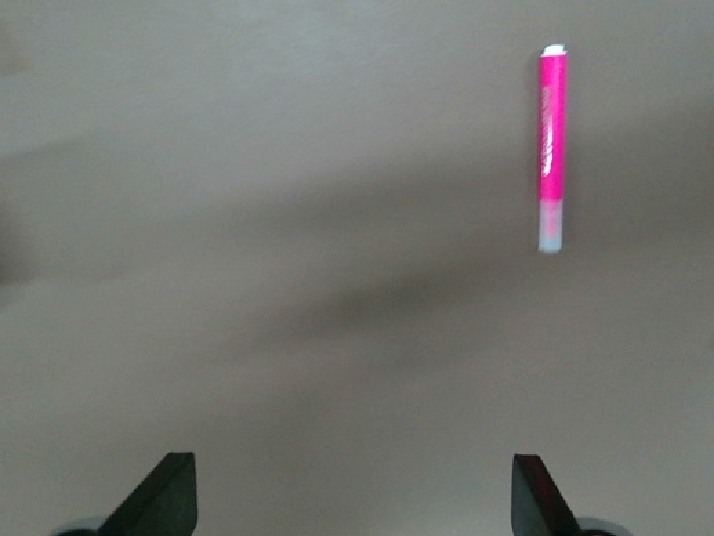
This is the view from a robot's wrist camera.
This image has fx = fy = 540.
**Which way must you shift to be aligned with the pink marker near (553, 64): left or right?**
Right

**In the gripper's frame of reference, is the pink marker near (553, 64) up or down from the jaws' axis, and how much? Report lengths in inches.**
Up: 6.7 in

